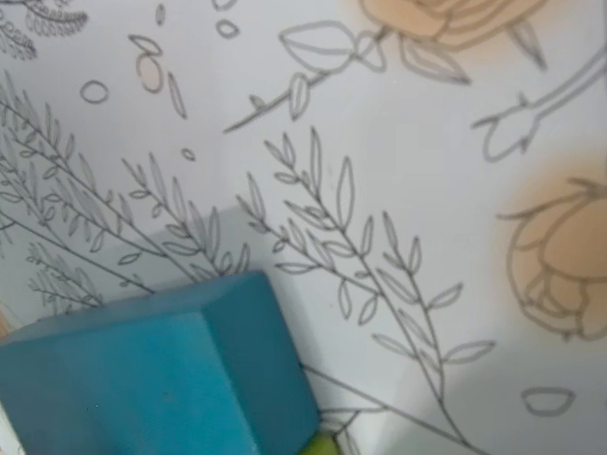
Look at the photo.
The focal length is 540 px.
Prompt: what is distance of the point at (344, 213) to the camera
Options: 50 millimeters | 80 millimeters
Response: 80 millimeters

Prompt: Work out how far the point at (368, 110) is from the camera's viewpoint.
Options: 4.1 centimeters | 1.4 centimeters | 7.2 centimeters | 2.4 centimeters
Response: 7.2 centimeters

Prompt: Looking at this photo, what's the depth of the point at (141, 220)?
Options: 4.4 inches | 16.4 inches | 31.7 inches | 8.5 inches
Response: 4.4 inches

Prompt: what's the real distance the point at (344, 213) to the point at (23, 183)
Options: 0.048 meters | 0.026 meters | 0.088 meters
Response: 0.088 meters

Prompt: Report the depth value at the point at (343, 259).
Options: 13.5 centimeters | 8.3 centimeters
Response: 8.3 centimeters

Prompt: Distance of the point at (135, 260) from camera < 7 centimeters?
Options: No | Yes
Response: No

